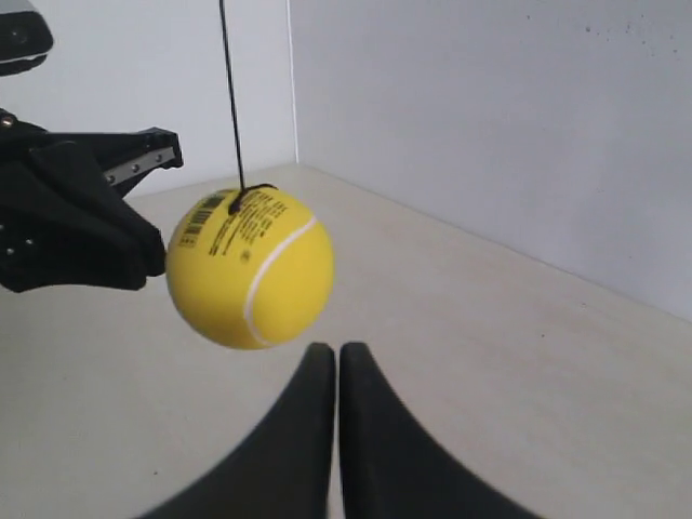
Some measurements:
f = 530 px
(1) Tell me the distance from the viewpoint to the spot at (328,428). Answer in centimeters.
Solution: 8
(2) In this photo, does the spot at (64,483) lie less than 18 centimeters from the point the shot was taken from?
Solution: no
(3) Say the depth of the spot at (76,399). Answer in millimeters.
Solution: 453
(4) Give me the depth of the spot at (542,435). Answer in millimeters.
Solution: 405
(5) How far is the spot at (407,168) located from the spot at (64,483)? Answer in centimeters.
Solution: 60
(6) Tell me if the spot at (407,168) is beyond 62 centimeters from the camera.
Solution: yes
